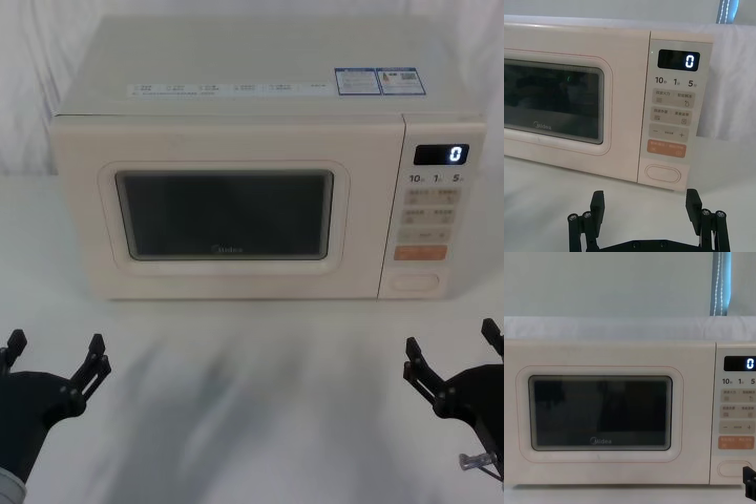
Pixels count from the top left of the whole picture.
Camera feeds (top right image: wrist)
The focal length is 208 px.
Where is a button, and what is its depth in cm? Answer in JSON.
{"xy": [663, 173], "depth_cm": 33.4}
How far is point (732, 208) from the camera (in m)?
0.33
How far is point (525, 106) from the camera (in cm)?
35.5
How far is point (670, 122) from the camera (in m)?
0.30
